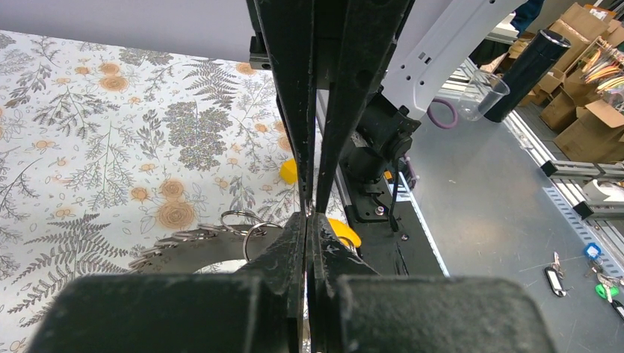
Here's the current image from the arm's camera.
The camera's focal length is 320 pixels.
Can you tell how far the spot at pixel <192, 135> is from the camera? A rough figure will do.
50cm
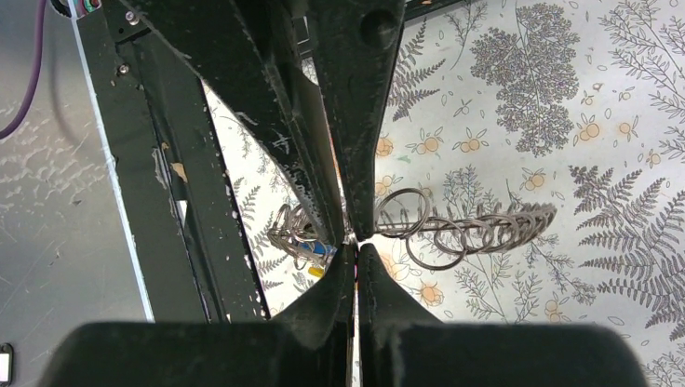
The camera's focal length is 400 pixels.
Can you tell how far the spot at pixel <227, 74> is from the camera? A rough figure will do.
9cm
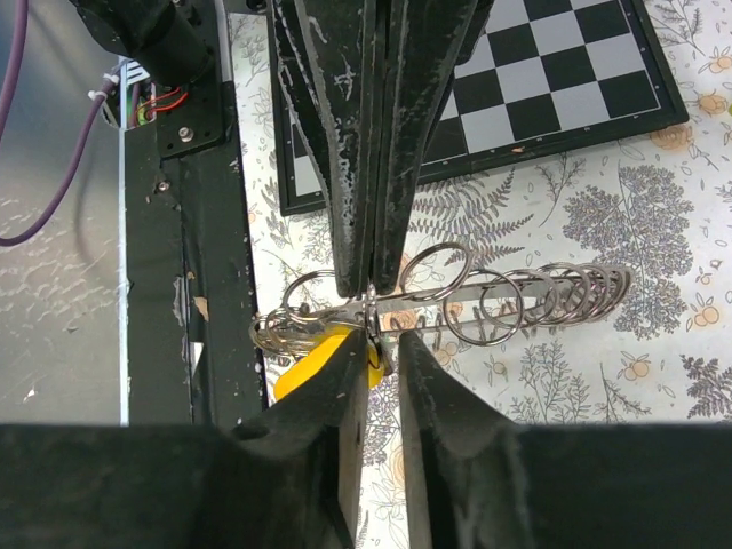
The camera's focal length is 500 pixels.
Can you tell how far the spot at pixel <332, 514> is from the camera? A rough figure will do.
7cm
